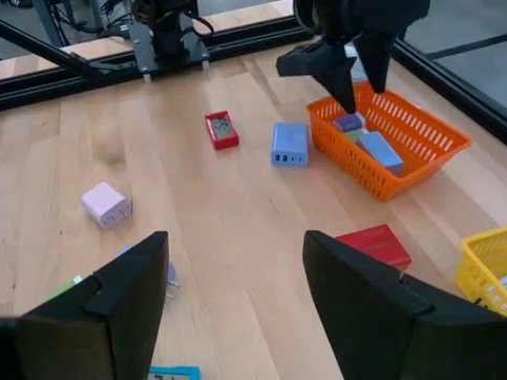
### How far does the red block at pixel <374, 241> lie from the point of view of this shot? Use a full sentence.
The red block at pixel <374, 241> appears at a camera distance of 33.7cm.

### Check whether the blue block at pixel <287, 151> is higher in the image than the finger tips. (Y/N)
Y.

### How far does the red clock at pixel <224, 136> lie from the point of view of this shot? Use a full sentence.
The camera is separated from the red clock at pixel <224, 136> by 47.9cm.

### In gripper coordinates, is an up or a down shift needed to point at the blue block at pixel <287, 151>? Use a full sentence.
In the tool frame, the vertical direction toward the blue block at pixel <287, 151> is down.

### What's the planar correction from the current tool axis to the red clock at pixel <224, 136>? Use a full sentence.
The sideways and vertical offset from the gripper's axis to the red clock at pixel <224, 136> is 1.2cm to the right and 4.5cm down.

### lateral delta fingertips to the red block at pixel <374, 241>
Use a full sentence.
The arm's lateral step to align the jaws with the red block at pixel <374, 241> is 15.4cm to the right.

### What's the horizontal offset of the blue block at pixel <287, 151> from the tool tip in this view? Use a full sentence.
The TCP must translate sideways to align with the blue block at pixel <287, 151>, by 8.9cm to the right.

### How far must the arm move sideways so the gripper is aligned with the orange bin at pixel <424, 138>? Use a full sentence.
The arm's lateral step to align the jaws with the orange bin at pixel <424, 138> is 25.4cm to the right.

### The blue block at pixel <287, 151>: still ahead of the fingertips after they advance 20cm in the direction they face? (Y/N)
Y

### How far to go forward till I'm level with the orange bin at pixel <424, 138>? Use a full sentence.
The approach-axis offset between the TCP and the orange bin at pixel <424, 138> is 31.7cm.

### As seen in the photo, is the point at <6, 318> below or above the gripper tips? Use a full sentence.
The point at <6, 318> appears below the gripper tips in the photo.

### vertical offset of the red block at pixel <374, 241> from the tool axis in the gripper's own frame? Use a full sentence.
The TCP, moving up or down in the gripper frame to center on the red block at pixel <374, 241>, needs to go 11.2cm down.

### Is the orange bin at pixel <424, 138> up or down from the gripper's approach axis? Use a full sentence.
In gripper coordinates, the vertical direction toward the orange bin at pixel <424, 138> is down.

